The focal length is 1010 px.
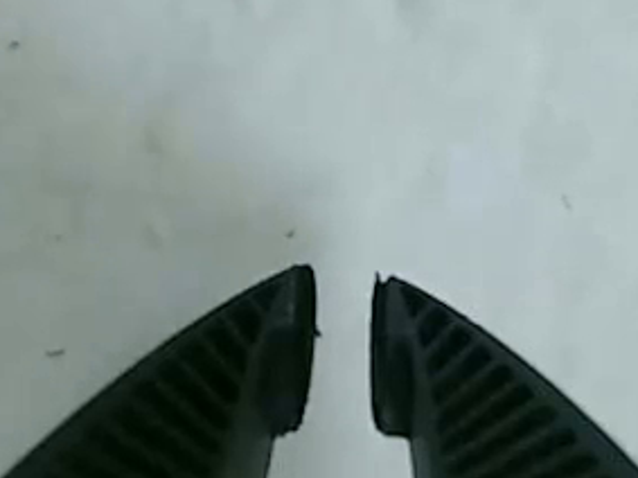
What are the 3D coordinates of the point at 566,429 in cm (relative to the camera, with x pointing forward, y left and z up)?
(10.4, -2.6, -2.0)

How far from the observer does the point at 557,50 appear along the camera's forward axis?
0.138m

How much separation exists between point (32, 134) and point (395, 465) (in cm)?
6.8

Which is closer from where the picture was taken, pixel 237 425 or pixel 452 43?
pixel 237 425

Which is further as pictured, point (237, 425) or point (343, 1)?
point (343, 1)

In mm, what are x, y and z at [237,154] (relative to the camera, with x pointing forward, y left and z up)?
(141, 11, 12)

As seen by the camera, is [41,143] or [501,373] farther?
[41,143]

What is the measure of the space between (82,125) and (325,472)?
2.32 inches

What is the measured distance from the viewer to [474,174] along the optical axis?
0.460 ft

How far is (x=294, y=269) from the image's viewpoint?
0.136 metres

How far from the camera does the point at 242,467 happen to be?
0.357ft

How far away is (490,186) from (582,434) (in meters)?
0.046

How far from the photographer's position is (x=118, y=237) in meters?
0.144

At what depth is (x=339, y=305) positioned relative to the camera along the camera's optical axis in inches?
5.64

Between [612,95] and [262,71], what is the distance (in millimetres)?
49

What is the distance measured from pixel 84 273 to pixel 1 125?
23 mm

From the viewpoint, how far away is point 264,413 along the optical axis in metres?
0.118

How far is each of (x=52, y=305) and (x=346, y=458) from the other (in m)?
0.046

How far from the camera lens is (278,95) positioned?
0.140m

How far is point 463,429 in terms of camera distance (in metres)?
0.106

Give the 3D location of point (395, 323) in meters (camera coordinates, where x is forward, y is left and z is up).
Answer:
(0.124, -0.009, -0.010)
